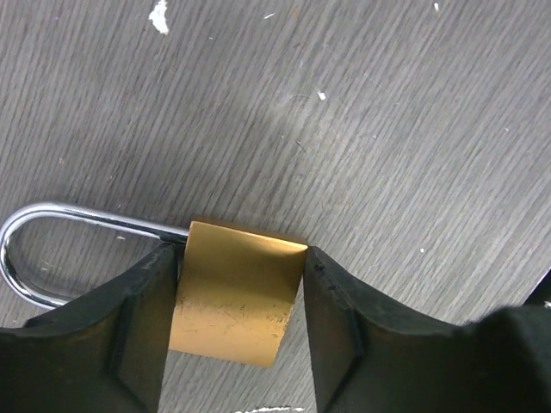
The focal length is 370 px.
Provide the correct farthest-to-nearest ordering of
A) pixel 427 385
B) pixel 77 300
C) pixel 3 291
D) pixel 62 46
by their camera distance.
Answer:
1. pixel 3 291
2. pixel 62 46
3. pixel 77 300
4. pixel 427 385

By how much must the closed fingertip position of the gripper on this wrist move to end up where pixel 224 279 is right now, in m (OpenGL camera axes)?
(-0.004, -0.008, 0.012)

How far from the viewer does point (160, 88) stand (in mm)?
130

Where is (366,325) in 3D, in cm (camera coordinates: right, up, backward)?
(1.7, -2.3, -7.3)

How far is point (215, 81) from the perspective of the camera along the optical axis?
0.432 feet

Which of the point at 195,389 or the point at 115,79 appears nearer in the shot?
the point at 115,79

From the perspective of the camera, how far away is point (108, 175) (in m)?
0.136

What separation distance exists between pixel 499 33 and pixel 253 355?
15.0 centimetres

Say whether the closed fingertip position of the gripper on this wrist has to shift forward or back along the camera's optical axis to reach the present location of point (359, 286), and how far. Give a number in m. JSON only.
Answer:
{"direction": "back", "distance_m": 0.047}

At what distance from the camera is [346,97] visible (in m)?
0.140

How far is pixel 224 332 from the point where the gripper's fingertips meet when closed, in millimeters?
31

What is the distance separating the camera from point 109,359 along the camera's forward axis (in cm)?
7.2

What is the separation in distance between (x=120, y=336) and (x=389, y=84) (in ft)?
0.401

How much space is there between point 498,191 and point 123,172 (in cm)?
14.9

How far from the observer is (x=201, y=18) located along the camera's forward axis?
125 millimetres

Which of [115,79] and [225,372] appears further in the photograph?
[225,372]

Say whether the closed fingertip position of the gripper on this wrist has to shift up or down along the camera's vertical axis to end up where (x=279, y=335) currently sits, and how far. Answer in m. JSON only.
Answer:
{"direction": "down", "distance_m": 0.031}

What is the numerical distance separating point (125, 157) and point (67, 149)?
2.1 centimetres

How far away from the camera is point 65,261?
143mm

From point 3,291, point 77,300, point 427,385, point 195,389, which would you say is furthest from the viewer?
point 195,389

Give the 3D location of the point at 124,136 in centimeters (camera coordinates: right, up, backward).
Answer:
(-5.6, 2.6, -13.3)

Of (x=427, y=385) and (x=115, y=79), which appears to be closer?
(x=427, y=385)

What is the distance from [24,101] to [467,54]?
0.161 meters

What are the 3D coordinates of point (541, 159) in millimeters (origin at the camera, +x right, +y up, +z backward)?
(105, 19, -157)

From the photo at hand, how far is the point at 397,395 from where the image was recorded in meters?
0.062

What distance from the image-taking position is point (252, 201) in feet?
0.479

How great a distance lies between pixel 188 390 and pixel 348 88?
0.147m
